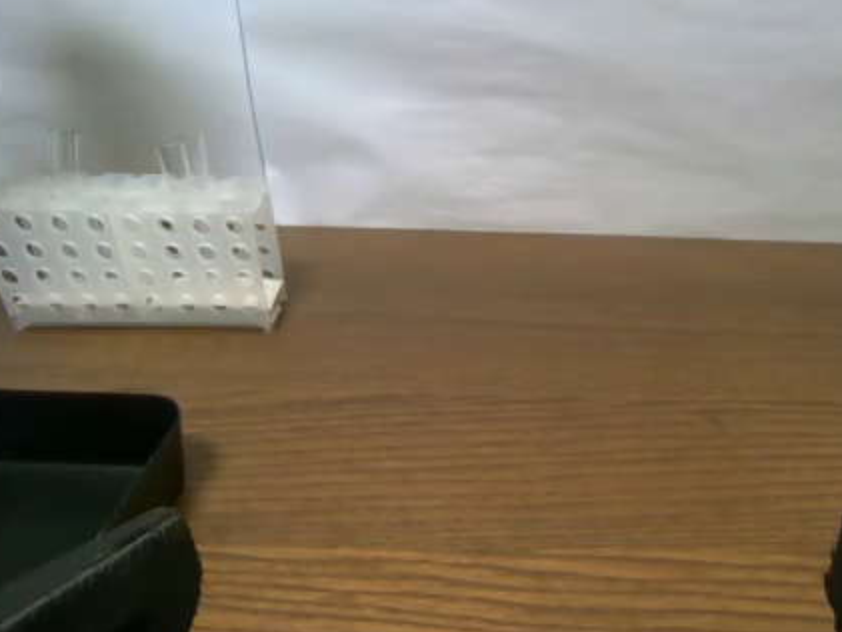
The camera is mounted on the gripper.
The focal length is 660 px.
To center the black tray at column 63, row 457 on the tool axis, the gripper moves 0.238 meters left and 0.136 meters down.
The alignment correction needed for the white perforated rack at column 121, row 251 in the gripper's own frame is 0.264 meters left and 0.072 meters down.
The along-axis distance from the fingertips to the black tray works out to 0.195 meters.
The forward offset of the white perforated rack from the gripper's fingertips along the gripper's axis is 0.331 meters.
